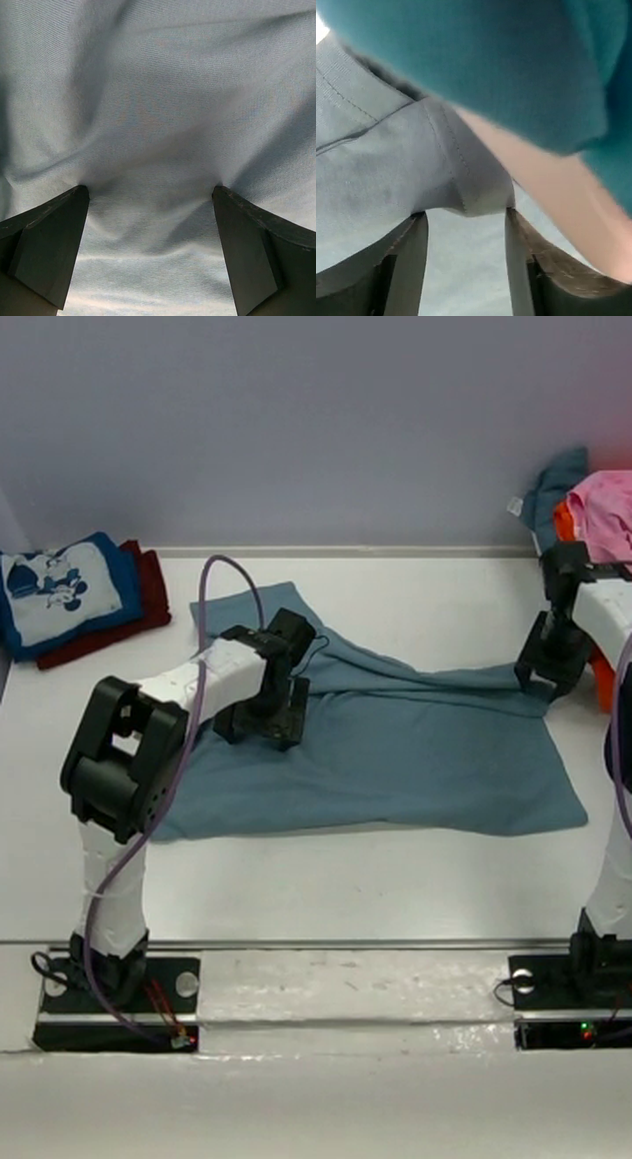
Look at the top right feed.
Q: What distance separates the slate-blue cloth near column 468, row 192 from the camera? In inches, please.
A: 6.6
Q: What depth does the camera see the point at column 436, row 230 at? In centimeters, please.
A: 20.2
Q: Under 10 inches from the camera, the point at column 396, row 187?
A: Yep
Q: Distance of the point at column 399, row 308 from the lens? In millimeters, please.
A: 80
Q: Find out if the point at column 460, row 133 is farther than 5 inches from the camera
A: Yep
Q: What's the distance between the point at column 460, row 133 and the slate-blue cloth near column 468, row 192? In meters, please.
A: 0.031
